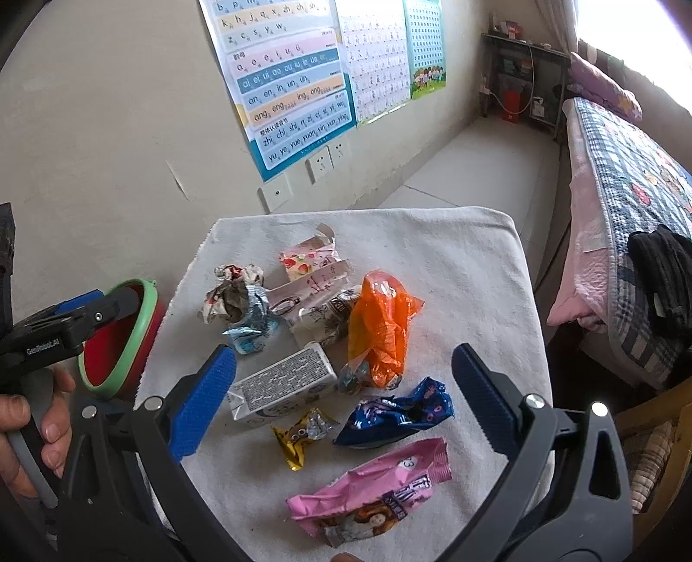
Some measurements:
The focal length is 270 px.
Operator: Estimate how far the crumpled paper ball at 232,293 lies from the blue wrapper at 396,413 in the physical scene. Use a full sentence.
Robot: The distance from the blue wrapper at 396,413 to the crumpled paper ball at 232,293 is 22.8 cm.
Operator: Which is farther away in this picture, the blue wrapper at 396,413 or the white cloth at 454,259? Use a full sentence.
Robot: Between the blue wrapper at 396,413 and the white cloth at 454,259, the one lying at greater depth is the white cloth.
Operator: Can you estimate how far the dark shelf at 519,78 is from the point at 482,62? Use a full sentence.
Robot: In the real scene, the point at 482,62 and the dark shelf at 519,78 are separated by 35.2 cm, point to point.
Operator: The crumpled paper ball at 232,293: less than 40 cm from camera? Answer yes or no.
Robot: Yes
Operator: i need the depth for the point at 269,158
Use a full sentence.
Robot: The point at 269,158 lies at roughly 63.4 cm from the camera.
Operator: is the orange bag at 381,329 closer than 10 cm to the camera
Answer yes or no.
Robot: No
